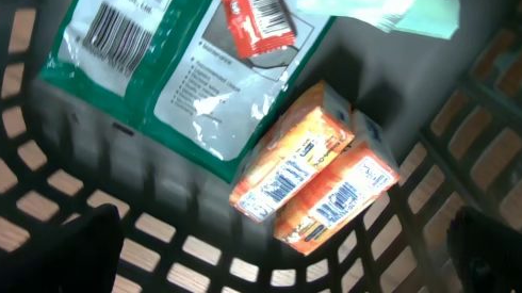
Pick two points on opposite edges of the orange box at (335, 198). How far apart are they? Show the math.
Physical size: about 7.9 cm
Edge pixels: (297, 250), (380, 139)
Apparent size = sqrt((380 - 297)^2 + (250 - 139)^2) = 139 px
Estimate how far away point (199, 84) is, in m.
0.213
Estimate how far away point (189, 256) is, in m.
0.240
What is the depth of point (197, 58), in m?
0.209
